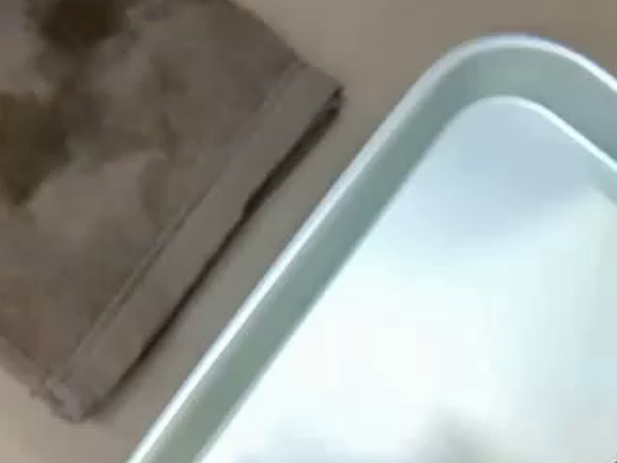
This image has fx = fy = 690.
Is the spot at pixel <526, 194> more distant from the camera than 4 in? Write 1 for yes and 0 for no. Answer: 1
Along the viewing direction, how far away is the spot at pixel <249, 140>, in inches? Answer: 10.0 in
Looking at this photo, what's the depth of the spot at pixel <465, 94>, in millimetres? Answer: 262 mm
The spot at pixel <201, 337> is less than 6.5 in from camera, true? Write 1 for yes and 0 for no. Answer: 0
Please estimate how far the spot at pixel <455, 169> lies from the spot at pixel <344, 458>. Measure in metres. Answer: 0.115 m
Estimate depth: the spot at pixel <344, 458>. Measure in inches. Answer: 9.3 in
